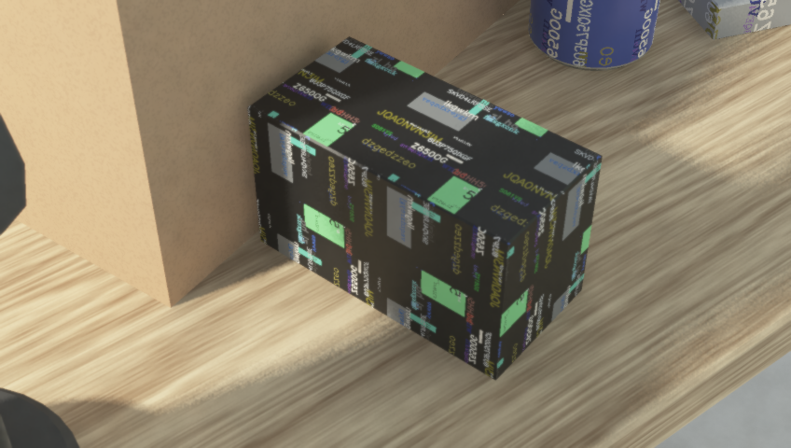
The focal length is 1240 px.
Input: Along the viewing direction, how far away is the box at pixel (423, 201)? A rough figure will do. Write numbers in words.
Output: Forty-five centimetres
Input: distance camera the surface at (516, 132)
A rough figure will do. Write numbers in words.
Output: Forty-eight centimetres
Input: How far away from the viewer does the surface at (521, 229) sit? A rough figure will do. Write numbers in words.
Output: Forty-four centimetres
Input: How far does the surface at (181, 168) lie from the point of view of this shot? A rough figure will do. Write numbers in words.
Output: Forty-eight centimetres
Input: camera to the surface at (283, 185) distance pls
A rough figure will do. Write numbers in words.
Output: Fifty-one centimetres
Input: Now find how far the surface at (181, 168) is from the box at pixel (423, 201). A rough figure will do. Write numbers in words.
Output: Ten centimetres
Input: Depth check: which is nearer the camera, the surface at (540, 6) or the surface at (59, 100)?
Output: The surface at (59, 100)
